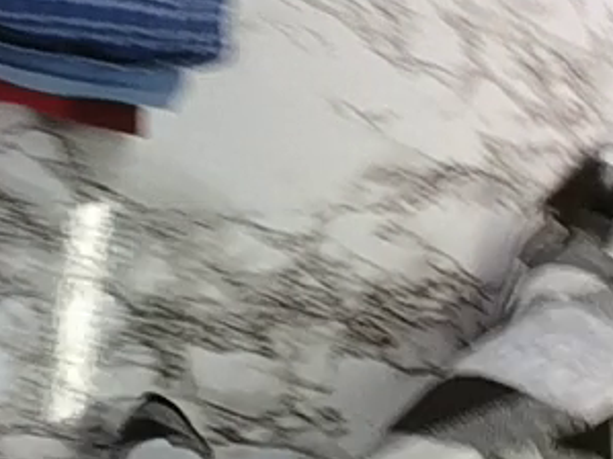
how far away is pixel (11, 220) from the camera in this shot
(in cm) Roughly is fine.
~22cm

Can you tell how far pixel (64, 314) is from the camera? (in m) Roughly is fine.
~0.22m

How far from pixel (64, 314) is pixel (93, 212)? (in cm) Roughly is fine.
~4cm

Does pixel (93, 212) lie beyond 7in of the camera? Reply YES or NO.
YES

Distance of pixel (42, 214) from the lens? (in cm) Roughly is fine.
~22cm

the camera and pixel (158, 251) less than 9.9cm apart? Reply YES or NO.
NO

